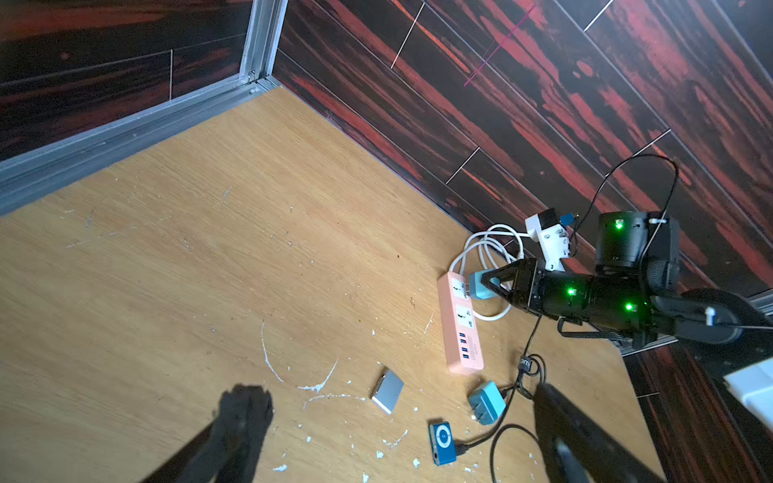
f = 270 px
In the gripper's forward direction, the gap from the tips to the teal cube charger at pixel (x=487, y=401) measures 18.9 centimeters.
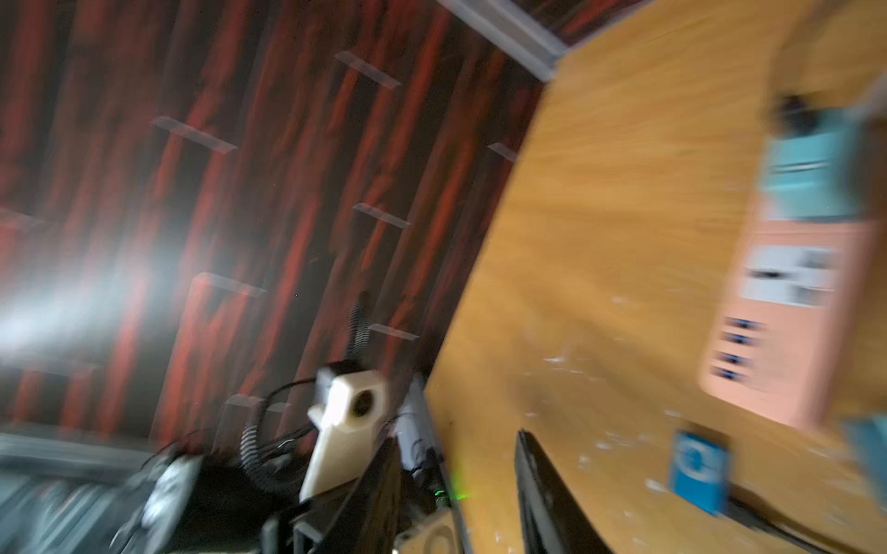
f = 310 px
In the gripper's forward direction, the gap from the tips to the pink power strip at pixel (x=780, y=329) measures 8.3 centimeters.
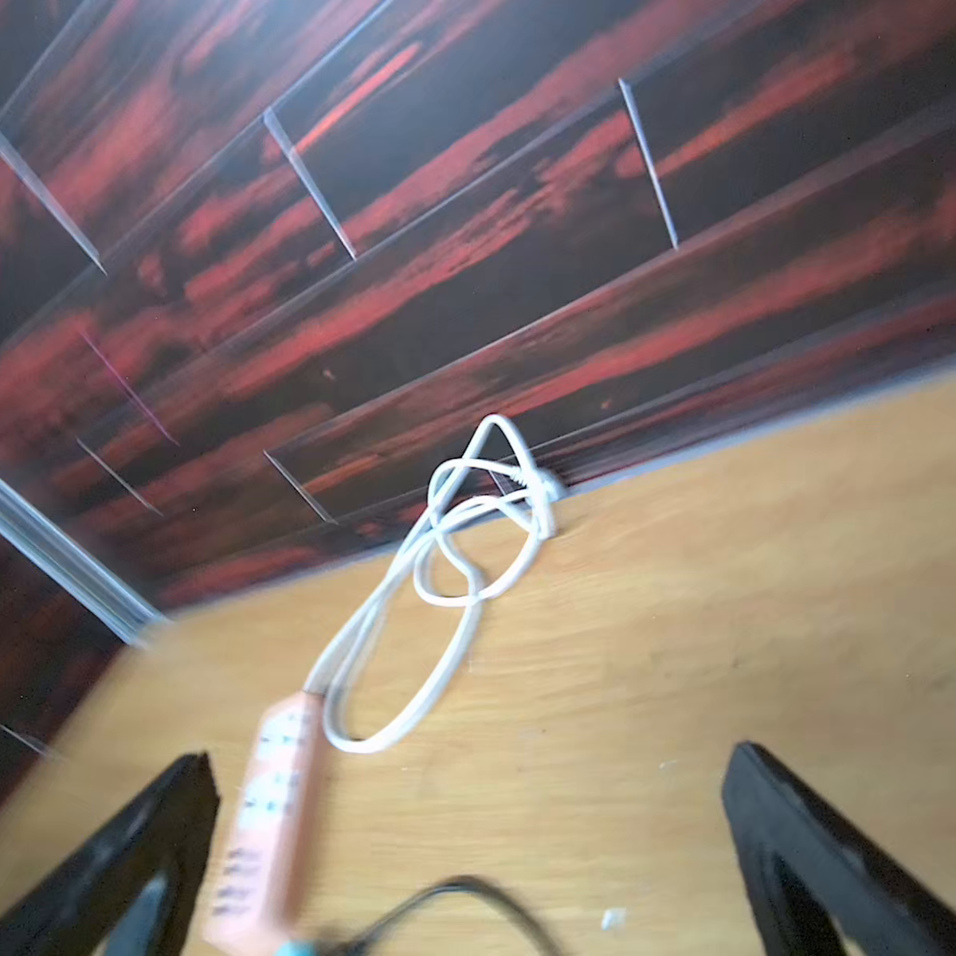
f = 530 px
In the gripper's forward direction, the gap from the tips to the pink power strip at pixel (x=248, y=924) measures 11.6 centimeters.
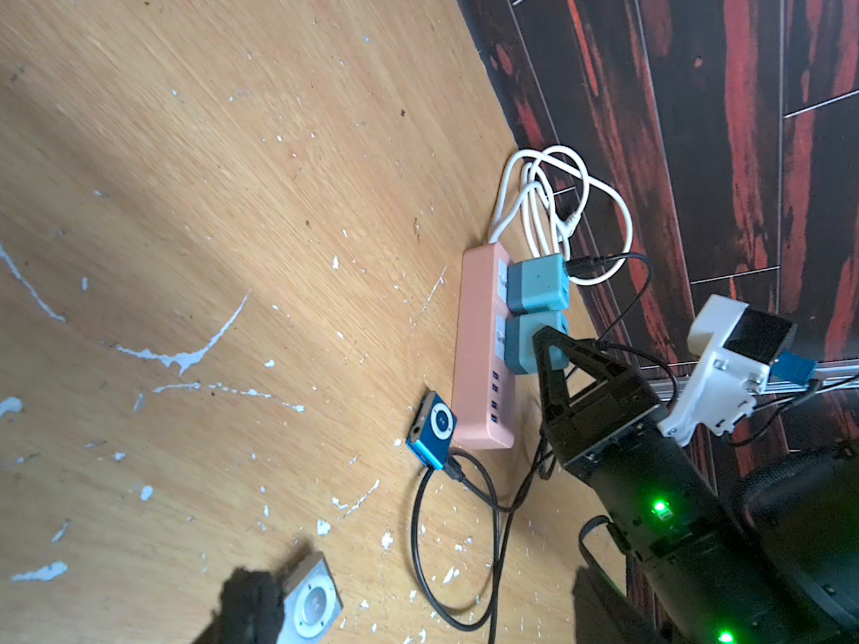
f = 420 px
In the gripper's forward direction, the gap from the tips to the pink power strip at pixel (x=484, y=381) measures 20.3 centimeters.
